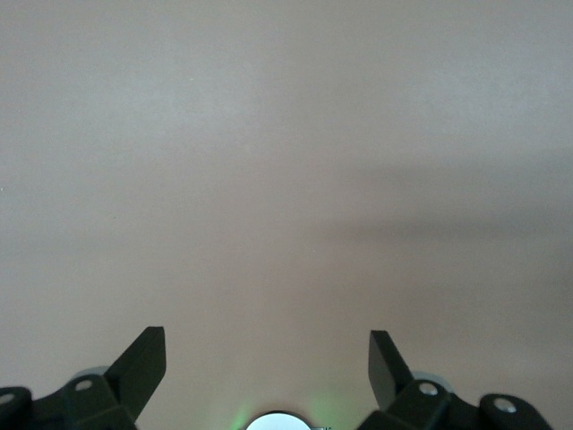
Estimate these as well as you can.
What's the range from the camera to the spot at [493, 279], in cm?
61.9 cm
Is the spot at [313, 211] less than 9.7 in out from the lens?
No
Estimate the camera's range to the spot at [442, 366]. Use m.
0.660 m
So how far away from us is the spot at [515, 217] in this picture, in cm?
59.3 cm
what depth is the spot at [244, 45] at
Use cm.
53.5 cm
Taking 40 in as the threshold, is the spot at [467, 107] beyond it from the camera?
No
